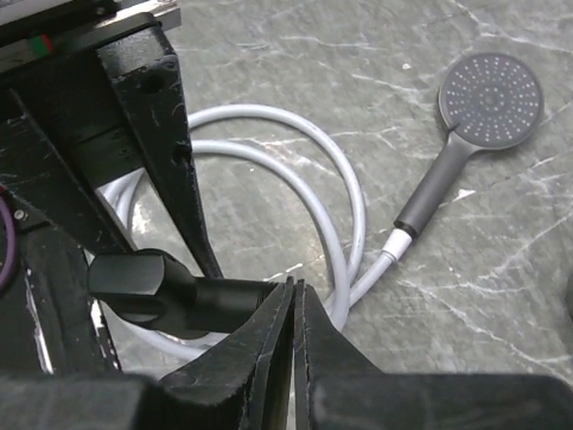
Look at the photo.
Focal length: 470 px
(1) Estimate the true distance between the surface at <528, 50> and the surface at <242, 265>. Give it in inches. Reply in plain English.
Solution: Looks like 17.7 in.
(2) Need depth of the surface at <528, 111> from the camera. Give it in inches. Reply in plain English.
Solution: The camera is 20.6 in from the surface at <528, 111>.
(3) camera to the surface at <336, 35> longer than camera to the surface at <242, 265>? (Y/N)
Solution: Y
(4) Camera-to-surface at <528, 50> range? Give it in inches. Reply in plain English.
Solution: The camera is 23.0 in from the surface at <528, 50>.
